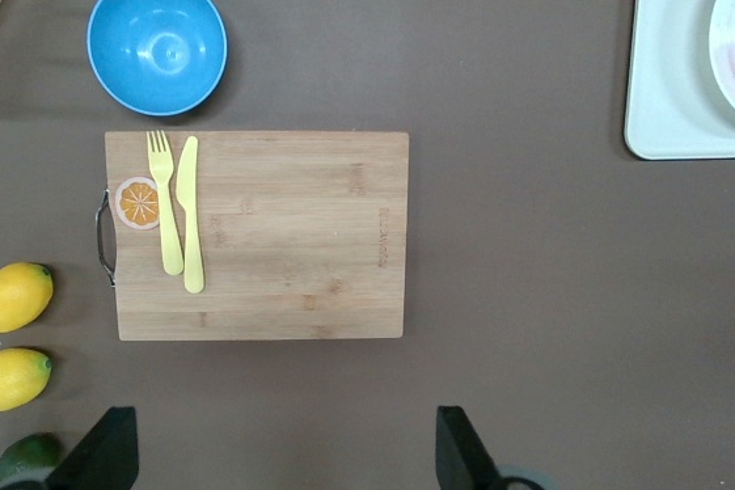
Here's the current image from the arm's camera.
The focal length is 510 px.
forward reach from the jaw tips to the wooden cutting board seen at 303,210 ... 403 millimetres
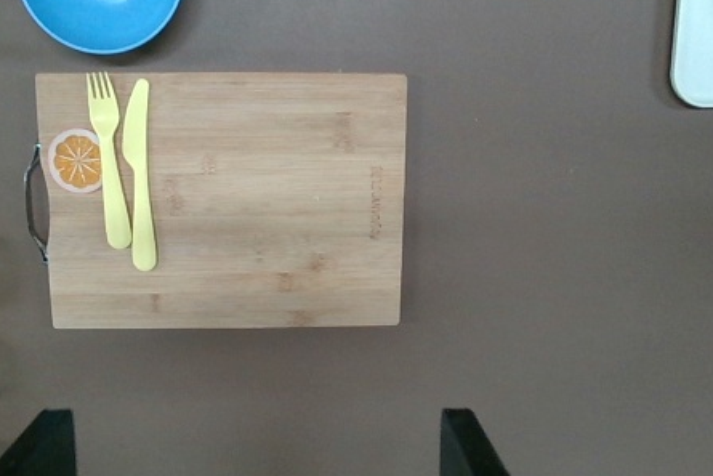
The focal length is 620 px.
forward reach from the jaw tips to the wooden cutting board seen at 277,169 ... 403 millimetres
